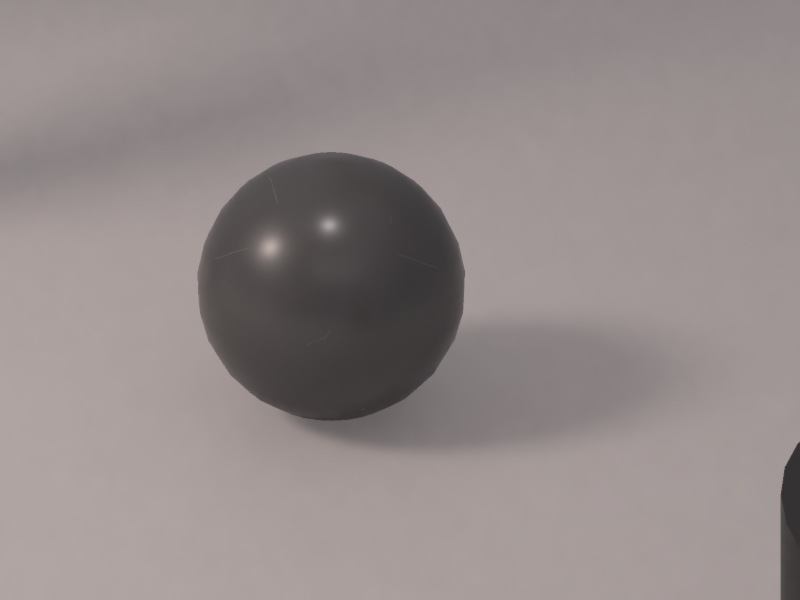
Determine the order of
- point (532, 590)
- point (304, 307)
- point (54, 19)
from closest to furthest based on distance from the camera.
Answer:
point (532, 590) → point (304, 307) → point (54, 19)

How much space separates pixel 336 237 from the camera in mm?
395

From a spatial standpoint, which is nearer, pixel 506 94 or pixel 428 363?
pixel 428 363

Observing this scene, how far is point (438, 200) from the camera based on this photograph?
22.59 inches

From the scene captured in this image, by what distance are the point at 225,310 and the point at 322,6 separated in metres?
0.417

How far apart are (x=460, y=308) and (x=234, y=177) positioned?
19.0cm

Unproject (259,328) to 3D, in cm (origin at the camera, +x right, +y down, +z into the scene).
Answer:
(-3.3, 0.7, 39.9)

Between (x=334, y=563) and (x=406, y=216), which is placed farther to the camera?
(x=406, y=216)

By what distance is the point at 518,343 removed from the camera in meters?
0.475

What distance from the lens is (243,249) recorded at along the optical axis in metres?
0.401

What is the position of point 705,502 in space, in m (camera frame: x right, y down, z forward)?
(0.072, 0.047, 0.400)

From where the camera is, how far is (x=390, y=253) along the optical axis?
39.8 cm

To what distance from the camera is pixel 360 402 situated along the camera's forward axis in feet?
1.345

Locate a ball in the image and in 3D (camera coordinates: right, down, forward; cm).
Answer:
(331, 286), at (-1.6, -0.3, 39.3)

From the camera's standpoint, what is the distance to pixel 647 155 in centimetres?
61.8

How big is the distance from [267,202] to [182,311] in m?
0.096

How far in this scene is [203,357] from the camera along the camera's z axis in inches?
18.27

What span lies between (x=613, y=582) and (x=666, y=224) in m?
0.211
